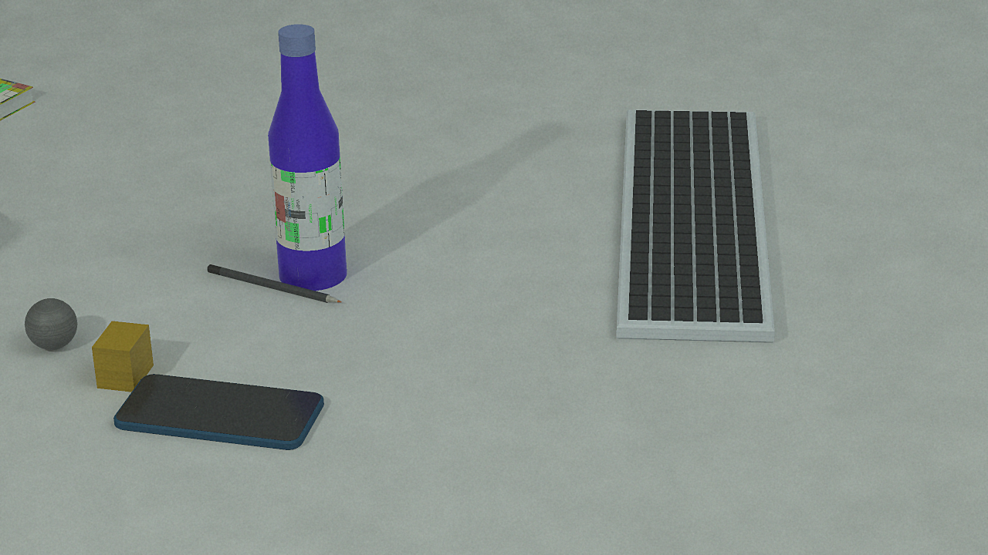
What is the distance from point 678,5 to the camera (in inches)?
91.14

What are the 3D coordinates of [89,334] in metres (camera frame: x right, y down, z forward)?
(-0.340, 0.048, 1.680)

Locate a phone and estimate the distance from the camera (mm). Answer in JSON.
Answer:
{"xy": [220, 412], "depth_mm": 1557}

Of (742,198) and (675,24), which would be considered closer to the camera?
(742,198)

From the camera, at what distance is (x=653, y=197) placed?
72.74 inches

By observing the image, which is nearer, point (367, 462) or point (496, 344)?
point (367, 462)

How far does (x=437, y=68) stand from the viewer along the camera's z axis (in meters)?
2.162

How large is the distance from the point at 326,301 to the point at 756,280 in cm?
37.0

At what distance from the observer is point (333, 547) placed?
1.415 m

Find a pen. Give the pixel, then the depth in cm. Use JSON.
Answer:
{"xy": [271, 284], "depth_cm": 173.9}

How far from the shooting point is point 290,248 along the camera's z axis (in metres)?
1.723

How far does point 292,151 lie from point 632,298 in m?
0.312

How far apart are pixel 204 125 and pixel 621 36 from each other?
492mm

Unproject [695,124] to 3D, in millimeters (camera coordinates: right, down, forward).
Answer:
(200, -153, 1987)

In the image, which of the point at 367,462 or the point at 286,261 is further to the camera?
the point at 286,261

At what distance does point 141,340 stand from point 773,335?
0.516 metres

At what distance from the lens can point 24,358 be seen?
1.647 meters

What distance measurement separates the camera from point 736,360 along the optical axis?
1627mm

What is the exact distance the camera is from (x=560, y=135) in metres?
2.010
